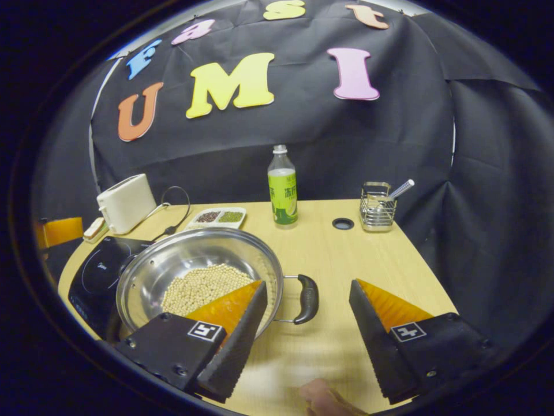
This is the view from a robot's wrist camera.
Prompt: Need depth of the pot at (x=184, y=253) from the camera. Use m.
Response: 0.33 metres

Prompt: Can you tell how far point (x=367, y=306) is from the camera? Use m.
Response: 0.09 metres

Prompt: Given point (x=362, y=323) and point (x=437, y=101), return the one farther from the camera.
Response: point (x=437, y=101)

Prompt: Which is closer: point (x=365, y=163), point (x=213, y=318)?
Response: point (x=213, y=318)

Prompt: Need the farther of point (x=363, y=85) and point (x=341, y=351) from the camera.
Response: point (x=363, y=85)

